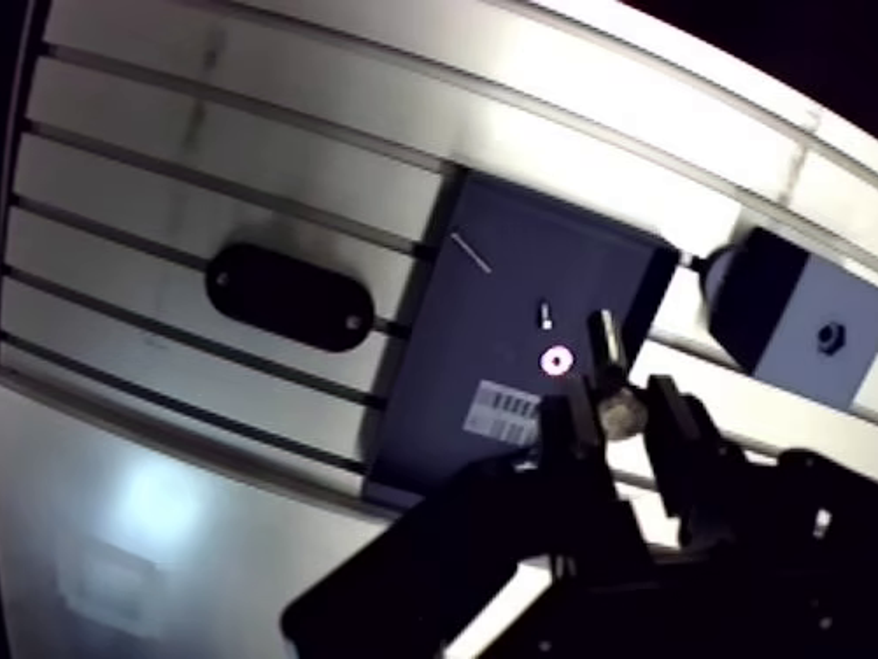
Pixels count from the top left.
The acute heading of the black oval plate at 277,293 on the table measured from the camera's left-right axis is 23 degrees.
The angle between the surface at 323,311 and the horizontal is 25 degrees.
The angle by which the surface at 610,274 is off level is 0 degrees.
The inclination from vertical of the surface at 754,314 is 3 degrees.
